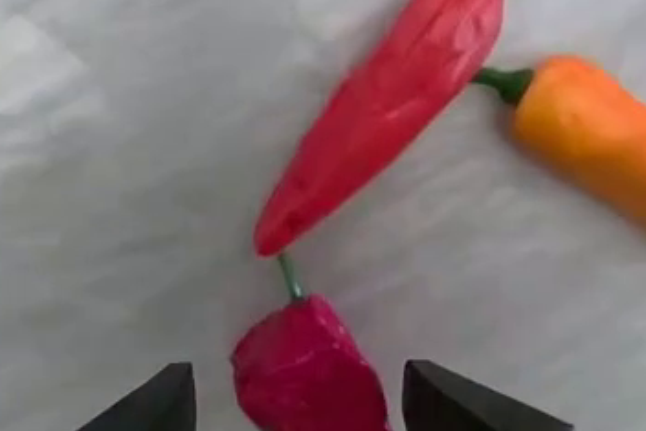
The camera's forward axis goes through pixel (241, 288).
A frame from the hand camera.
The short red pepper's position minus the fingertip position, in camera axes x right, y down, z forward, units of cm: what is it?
(0.2, -0.2, -0.8)
